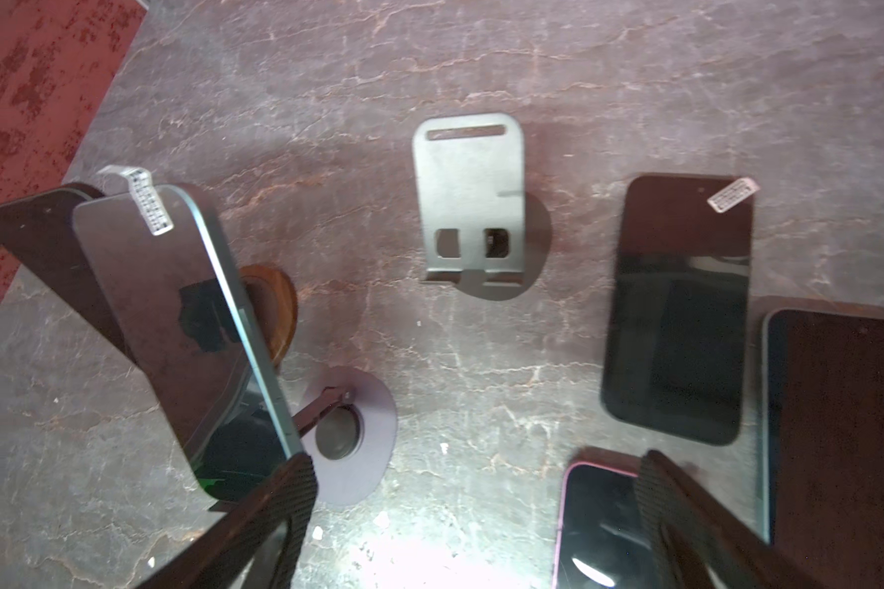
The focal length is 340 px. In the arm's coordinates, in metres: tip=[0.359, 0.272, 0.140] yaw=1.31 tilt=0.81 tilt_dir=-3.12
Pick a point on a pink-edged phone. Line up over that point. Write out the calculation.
Pink-edged phone: pixel (604, 556)
Spot straight below the gripper: (526, 429)
Offset right in the picture ≈ 0.039 m
Offset up in the picture ≈ -0.058 m
Picture right, in the arm's axes = (cos(yaw), sin(yaw)) = (cos(1.31), sin(1.31)) = (0.258, 0.966)
Picture up, in the arm's axes = (-sin(yaw), cos(yaw)) = (-0.966, 0.258)
Move = offset right × picture right + offset up × picture up = 0.039 × (0.258, 0.966) + (-0.058) × (-0.966, 0.258) = (0.066, 0.023) m
New position = tip + move = (0.359, 0.272) + (0.066, 0.023) = (0.425, 0.295) m
Length of the move = √(0.066² + 0.023²) = 0.070 m
Lined up before the move (within 0.02 m)? 0.070 ≥ 0.02, so no
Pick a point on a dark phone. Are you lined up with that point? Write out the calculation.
Dark phone: pixel (677, 316)
Spot straight below the gripper: (526, 429)
Offset right in the picture ≈ 0.094 m
Offset up in the picture ≈ 0.060 m
Picture right, in the arm's axes = (cos(yaw), sin(yaw)) = (cos(1.31), sin(1.31)) = (0.258, 0.966)
Picture up, in the arm's axes = (-sin(yaw), cos(yaw)) = (-0.966, 0.258)
Move = offset right × picture right + offset up × picture up = 0.094 × (0.258, 0.966) + 0.060 × (-0.966, 0.258) = (-0.034, 0.106) m
New position = tip + move = (0.359, 0.272) + (-0.034, 0.106) = (0.325, 0.378) m
Length of the move = √((-0.034)² + 0.106²) = 0.111 m
Lined up (within 0.02 m)? 0.111 ≥ 0.02, so no
